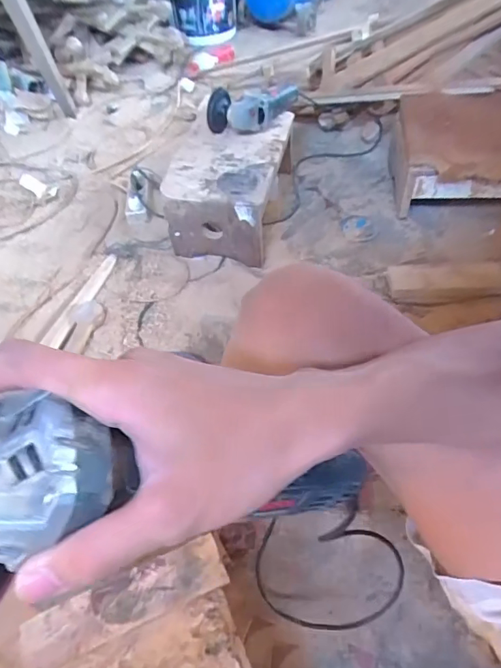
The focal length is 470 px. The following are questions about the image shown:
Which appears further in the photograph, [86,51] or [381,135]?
[86,51]

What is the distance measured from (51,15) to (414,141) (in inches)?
56.23

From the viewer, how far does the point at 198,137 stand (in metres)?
1.12

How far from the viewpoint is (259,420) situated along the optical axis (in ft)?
0.70

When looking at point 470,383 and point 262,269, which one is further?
point 262,269

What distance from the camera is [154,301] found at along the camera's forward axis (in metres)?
1.04

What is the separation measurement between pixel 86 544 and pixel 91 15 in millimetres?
1955

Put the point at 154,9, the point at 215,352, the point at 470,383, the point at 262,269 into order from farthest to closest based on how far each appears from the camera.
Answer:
1. the point at 154,9
2. the point at 262,269
3. the point at 215,352
4. the point at 470,383

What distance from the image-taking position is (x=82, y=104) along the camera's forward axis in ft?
5.16

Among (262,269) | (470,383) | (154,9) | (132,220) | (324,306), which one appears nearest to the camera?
(470,383)

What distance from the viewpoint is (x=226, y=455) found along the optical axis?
203 mm

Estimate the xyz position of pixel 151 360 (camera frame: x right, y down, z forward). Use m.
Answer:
(-0.047, 0.013, 0.225)

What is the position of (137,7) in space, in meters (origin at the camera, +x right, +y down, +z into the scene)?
(-0.402, -1.160, 1.673)

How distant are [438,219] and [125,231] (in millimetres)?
802

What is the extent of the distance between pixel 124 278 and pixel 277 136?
485 mm

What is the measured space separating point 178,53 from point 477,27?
3.539 ft

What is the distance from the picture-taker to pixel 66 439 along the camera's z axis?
19.2cm

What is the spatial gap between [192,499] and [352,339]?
0.560 ft

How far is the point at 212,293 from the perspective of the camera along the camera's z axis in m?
1.06

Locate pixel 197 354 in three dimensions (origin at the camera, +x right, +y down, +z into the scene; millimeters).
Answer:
(-111, 43, 993)

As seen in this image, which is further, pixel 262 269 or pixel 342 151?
pixel 342 151

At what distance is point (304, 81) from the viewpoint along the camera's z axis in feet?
4.66

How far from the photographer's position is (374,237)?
3.771 ft
